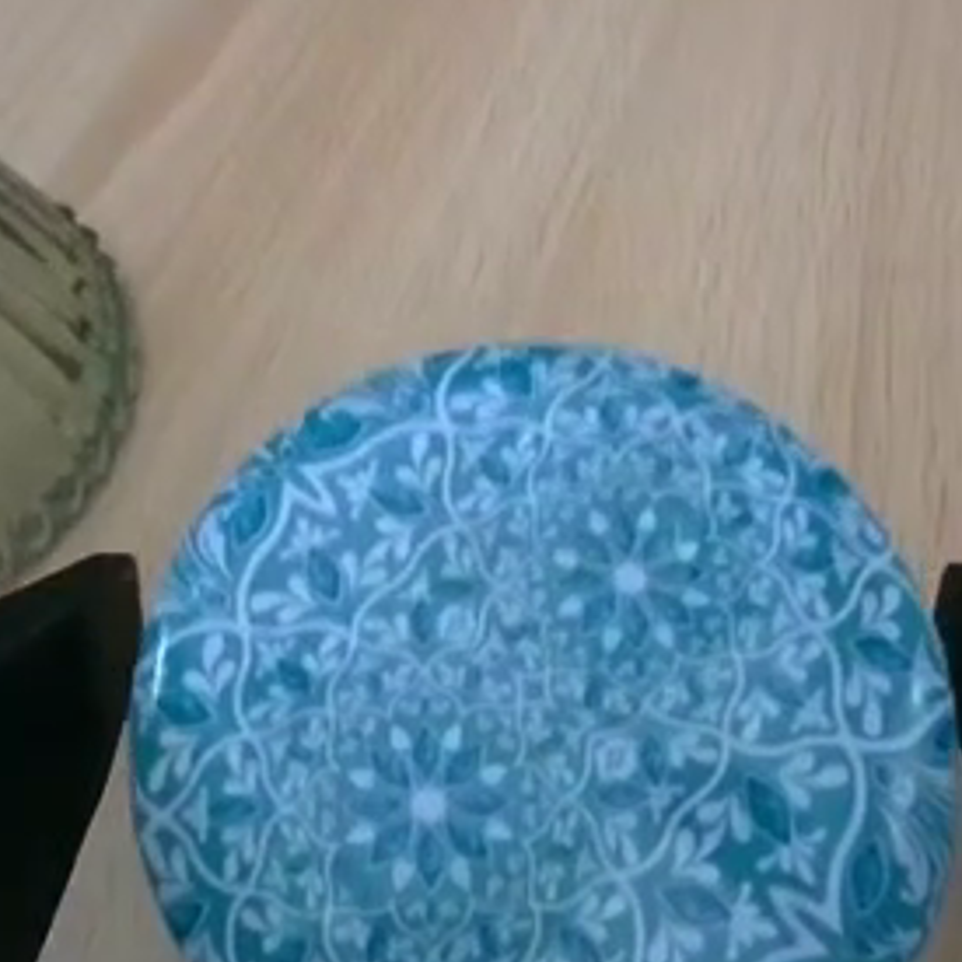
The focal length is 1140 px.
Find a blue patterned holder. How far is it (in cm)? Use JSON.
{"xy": [543, 736], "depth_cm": 8.1}
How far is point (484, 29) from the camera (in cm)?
17.1
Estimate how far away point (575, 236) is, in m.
0.152
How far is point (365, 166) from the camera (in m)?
0.160
